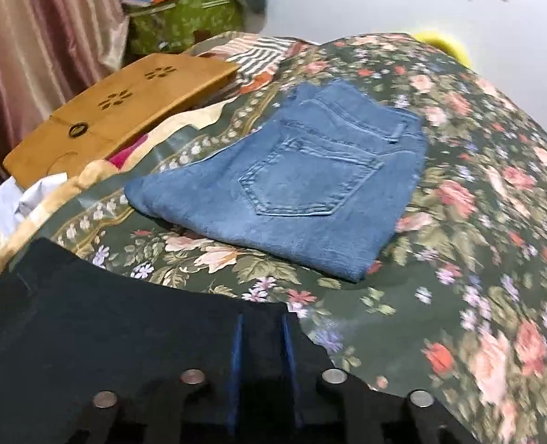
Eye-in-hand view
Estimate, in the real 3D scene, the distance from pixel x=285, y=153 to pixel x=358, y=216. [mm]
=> 134mm
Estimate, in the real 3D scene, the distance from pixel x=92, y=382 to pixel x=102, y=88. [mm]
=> 684mm
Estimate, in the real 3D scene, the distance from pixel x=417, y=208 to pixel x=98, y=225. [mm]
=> 298mm
